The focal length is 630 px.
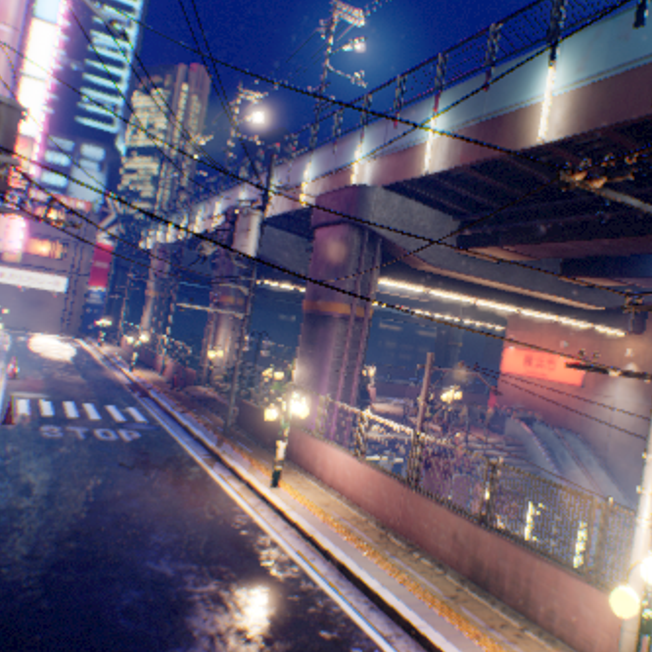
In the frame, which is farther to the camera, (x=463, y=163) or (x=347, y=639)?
(x=463, y=163)

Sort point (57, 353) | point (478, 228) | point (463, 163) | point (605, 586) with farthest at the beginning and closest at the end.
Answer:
1. point (57, 353)
2. point (478, 228)
3. point (463, 163)
4. point (605, 586)

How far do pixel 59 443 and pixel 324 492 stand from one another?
25.6 ft

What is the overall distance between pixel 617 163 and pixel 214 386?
976 inches

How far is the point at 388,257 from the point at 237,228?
5.62 m

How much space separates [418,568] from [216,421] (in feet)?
47.1

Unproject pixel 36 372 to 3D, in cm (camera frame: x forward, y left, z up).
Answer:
(3298, 1391, -227)

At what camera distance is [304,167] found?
1134 inches

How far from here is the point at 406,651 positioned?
878 centimetres

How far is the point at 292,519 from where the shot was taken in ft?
44.9

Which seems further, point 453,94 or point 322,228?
point 322,228

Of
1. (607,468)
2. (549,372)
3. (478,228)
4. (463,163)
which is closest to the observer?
(463,163)

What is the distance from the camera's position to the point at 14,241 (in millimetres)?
39648

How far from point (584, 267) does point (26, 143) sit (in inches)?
1296

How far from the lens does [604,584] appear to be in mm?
8449

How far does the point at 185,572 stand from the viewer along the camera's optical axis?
10723 millimetres

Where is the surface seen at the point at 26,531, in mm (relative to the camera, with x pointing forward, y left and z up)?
(11766, 5109, -3576)

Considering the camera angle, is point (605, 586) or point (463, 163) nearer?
point (605, 586)

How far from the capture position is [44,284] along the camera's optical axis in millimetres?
61976

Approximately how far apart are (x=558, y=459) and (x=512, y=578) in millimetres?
22152

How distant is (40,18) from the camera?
39433 mm

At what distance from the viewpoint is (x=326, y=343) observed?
72.9 ft

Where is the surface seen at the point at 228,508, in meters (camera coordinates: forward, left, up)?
(14.55, 2.09, -4.08)
